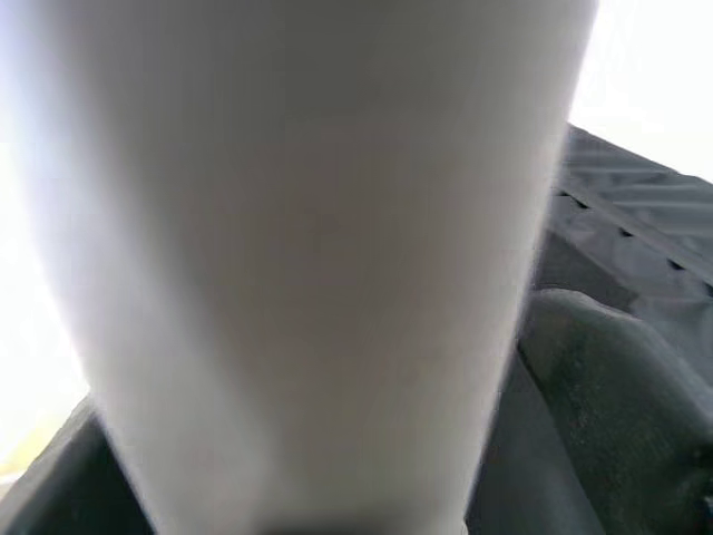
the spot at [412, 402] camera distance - 0.068 metres
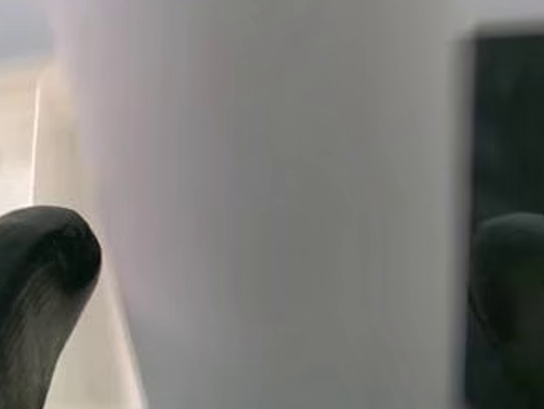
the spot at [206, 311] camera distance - 0.079 metres
